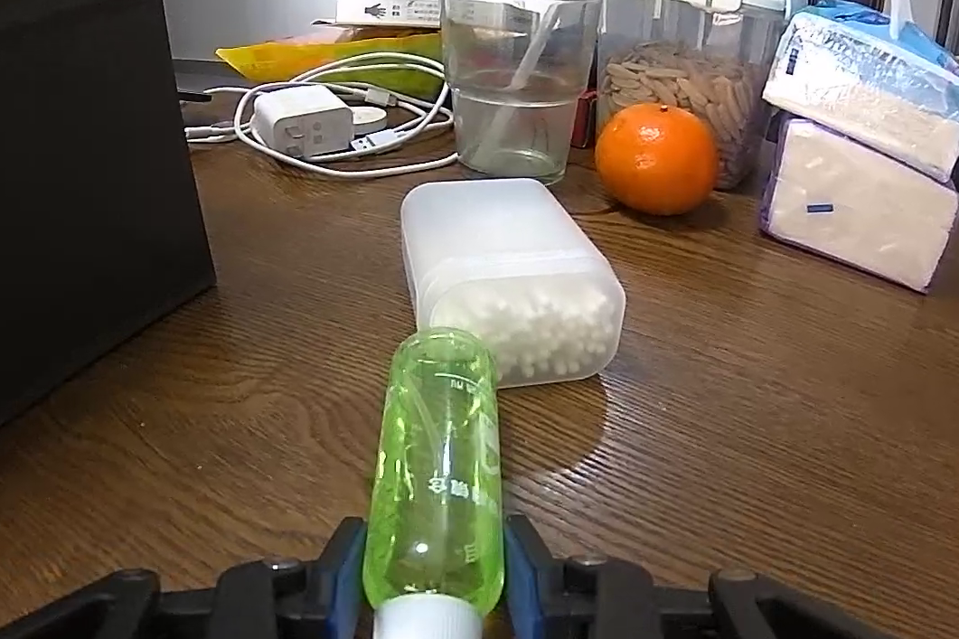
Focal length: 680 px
If the orange at (658, 164) and the green bottle at (432, 544) traded places in a tray, with the green bottle at (432, 544) moving to where the orange at (658, 164) is, which way in the image would the green bottle at (432, 544) move, right or left? right
If something struck the orange at (658, 164) on its left as seen in the photo, would the orange at (658, 164) move toward the middle or the edge of the frame? the edge
A horizontal line sweeps up the photo from the bottom edge. Which of the orange at (658, 164) or the green bottle at (432, 544) does it touch first? the green bottle
If both were the same real size, which would look smaller in the photo: the green bottle at (432, 544) or the orange at (658, 164)? the orange
Sweeping a ruler's edge bottom-to-top across the picture, which object does it meet first, the orange at (658, 164) or the green bottle at (432, 544)? the green bottle
If a photographer sorted just the green bottle at (432, 544) and the orange at (658, 164) into near and far layers, would the orange at (658, 164) go in the background or the foreground? the background
